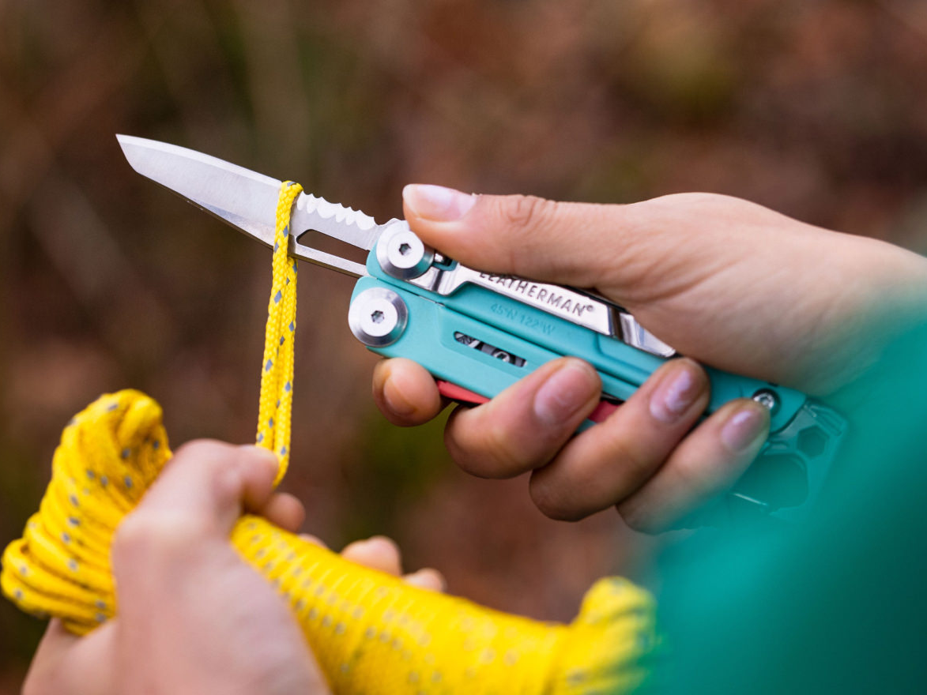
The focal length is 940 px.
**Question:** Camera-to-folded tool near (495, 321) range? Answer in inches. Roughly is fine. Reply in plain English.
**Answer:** In camera coordinates, the folded tool near (495, 321) has a depth of 9 inches.

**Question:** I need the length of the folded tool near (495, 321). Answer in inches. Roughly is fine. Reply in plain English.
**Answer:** The physical length of the folded tool near (495, 321) comes to roughly 7 inches.

